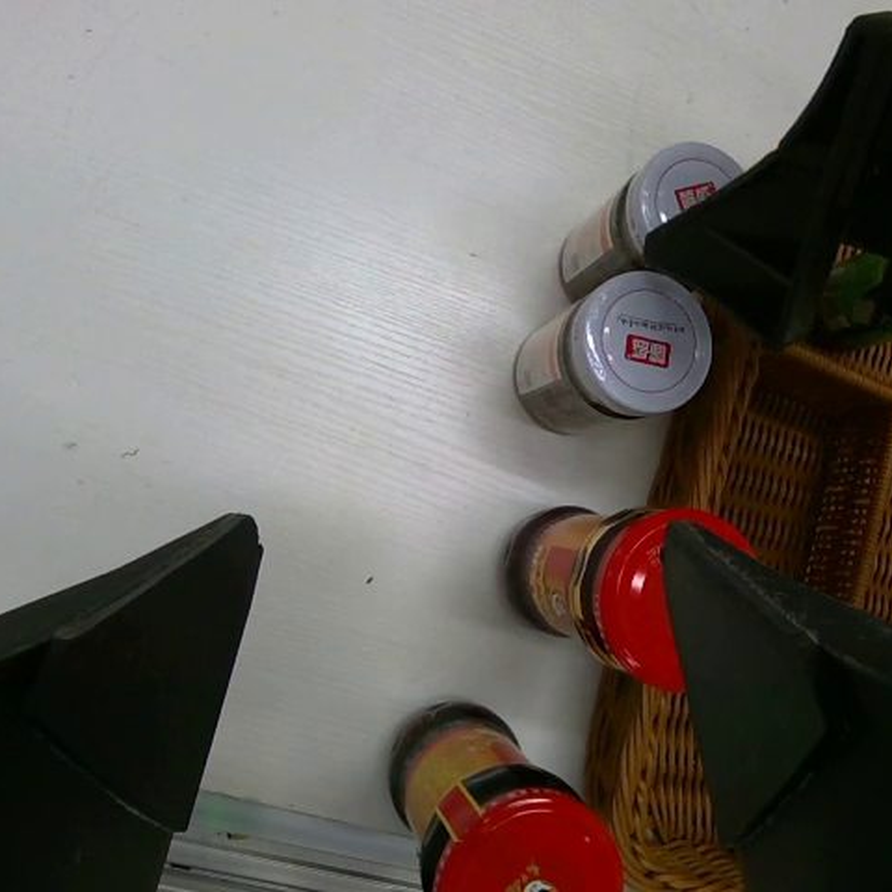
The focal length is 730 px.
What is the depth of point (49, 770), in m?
0.081
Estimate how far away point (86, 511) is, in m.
0.334
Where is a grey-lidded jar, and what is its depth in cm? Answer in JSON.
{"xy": [684, 175], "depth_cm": 31.7}
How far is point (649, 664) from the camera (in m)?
0.251
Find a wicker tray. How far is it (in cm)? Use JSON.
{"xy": [881, 493], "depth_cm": 37.5}
